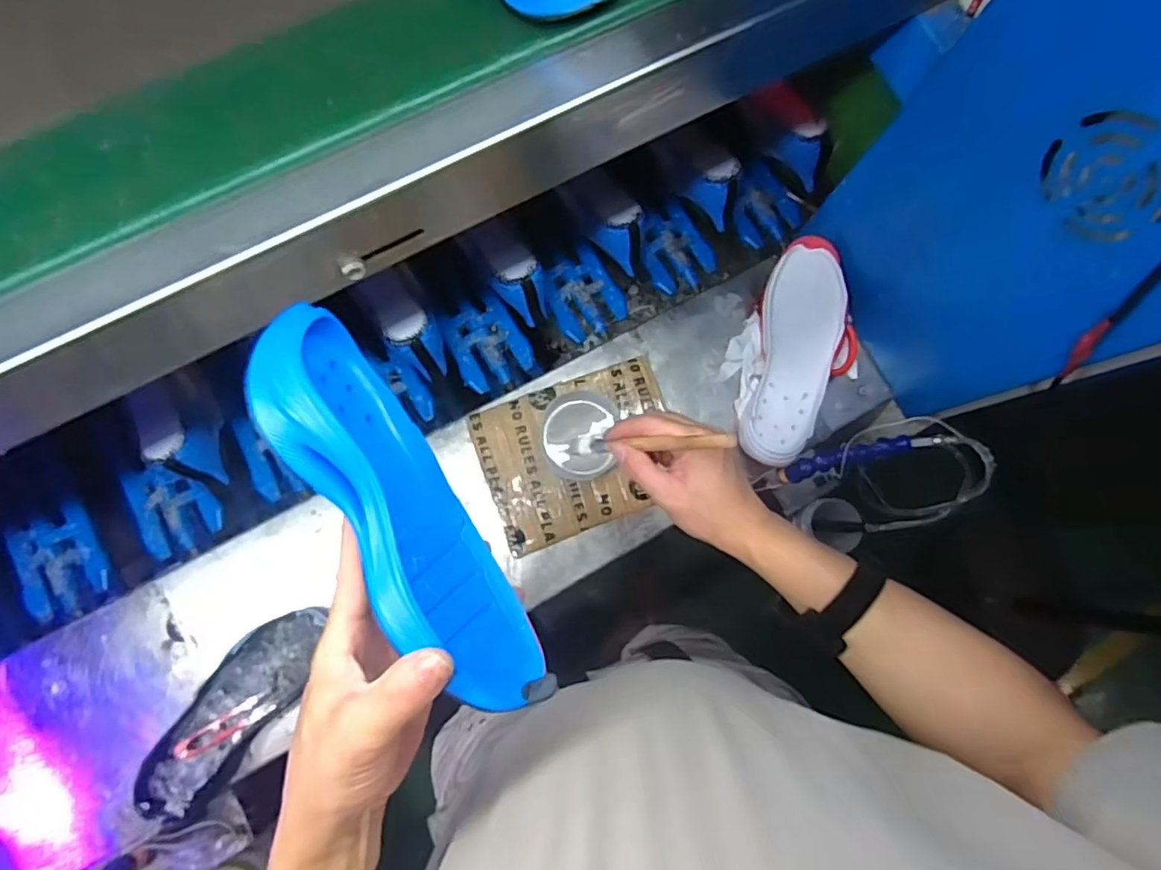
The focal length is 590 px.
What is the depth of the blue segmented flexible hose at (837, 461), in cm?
67.9
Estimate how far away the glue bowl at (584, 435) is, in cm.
68.6
